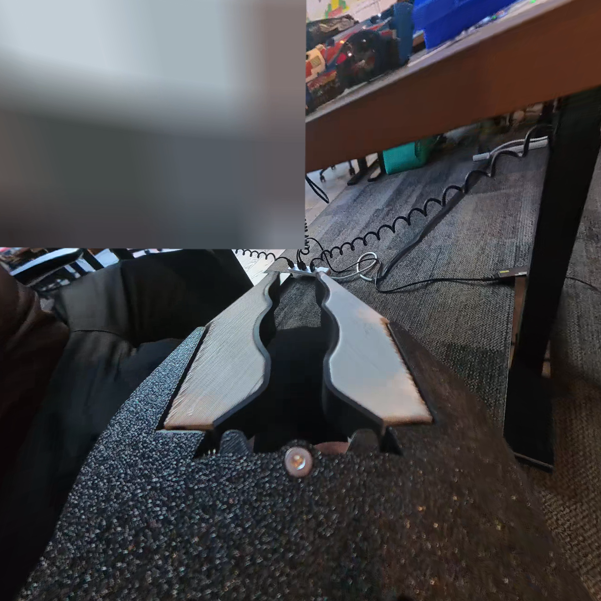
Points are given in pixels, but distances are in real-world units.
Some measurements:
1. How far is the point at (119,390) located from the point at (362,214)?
I get 172.4 cm.
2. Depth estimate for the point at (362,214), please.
Maybe 170.1 cm.
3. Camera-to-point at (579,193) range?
Approximately 38.0 cm.
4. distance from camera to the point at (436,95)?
Roughly 12.8 cm.
